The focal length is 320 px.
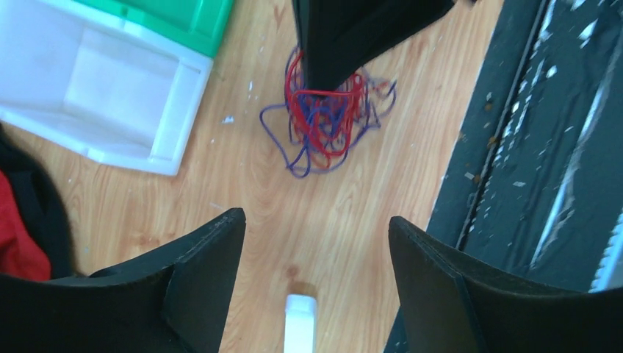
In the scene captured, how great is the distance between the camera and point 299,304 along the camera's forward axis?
31.2 centimetres

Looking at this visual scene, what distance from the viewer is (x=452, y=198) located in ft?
1.033

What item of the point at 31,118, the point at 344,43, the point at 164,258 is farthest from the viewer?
the point at 31,118

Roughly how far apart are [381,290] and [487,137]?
18.4 centimetres

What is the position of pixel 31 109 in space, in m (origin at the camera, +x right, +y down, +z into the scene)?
(-0.291, -0.072, 0.320)

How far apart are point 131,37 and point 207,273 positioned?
0.854ft

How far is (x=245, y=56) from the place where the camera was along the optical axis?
1.065ft

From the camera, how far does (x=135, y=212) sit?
14.03 inches

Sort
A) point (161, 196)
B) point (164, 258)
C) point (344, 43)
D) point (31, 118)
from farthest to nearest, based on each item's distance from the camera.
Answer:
1. point (161, 196)
2. point (31, 118)
3. point (344, 43)
4. point (164, 258)

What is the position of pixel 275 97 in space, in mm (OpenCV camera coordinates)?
(-42, -84, 324)

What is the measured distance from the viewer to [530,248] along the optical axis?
0.977ft

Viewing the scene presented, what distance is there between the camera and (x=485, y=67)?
297mm

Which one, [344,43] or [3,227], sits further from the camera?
[3,227]

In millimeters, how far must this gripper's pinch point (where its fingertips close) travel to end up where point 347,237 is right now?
182

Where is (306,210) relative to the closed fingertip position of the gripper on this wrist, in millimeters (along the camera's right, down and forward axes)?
(-10, 13, 179)

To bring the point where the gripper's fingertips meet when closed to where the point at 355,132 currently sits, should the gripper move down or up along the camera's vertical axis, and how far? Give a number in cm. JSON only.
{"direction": "up", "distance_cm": 6.5}

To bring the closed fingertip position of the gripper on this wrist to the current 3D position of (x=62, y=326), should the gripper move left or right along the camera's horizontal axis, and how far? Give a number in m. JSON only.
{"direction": "left", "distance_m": 0.039}

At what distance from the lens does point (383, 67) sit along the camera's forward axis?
1.004 feet

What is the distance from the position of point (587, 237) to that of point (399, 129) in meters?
0.198

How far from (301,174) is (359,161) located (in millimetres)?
60

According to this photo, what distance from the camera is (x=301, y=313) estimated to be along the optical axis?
1.027 ft

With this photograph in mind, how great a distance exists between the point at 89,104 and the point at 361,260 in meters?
0.346

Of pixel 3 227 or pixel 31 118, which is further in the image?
pixel 3 227

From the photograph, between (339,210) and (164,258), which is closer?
(164,258)

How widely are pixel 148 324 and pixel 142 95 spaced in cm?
34.0

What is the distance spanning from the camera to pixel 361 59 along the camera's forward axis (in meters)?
0.155

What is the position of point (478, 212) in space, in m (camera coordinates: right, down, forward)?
(0.157, 0.031, 0.307)
